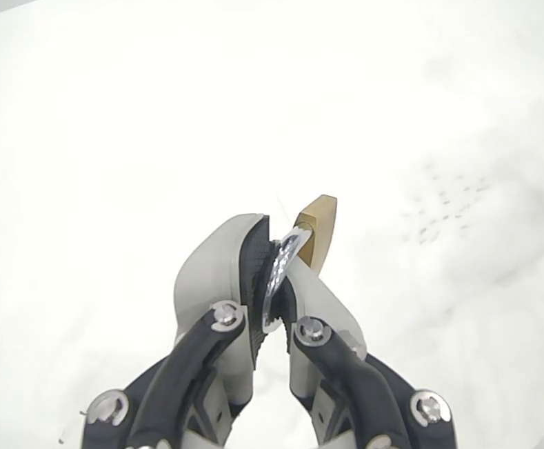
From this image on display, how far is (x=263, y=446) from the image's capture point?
0.244 meters

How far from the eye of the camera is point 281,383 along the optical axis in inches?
10.13

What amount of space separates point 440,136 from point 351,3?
175 mm

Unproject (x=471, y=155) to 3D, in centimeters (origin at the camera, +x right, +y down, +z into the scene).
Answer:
(21.0, -7.3, 34.5)

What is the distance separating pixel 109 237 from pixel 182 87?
148 millimetres

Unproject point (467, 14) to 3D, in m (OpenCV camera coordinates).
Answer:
(0.237, -0.254, 0.397)

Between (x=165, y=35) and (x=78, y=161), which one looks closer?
(x=78, y=161)

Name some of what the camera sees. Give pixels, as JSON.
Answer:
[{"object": "brass padlock", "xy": [323, 230]}]

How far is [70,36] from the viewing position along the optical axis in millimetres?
293

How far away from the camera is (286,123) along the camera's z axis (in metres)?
0.313

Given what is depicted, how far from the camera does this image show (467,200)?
33.0 cm

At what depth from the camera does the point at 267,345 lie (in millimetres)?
264

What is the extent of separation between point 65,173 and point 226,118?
0.464 feet

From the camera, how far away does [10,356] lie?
0.740ft

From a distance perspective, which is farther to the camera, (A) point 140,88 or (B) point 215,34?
(B) point 215,34

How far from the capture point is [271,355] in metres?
0.262

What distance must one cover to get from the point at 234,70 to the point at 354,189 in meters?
0.159
